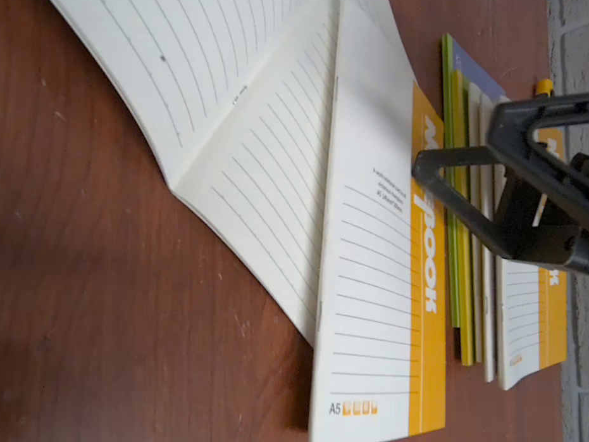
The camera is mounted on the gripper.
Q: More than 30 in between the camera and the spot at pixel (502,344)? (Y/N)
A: N.
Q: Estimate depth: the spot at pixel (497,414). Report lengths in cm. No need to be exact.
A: About 38 cm from the camera.
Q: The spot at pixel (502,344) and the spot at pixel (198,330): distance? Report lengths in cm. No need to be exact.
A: roughly 25 cm
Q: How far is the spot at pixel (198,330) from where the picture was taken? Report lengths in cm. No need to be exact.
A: About 15 cm.
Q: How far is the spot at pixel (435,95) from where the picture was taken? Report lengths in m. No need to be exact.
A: Maybe 0.33 m.
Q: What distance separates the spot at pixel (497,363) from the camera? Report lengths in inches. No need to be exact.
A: 12 in, roughly.
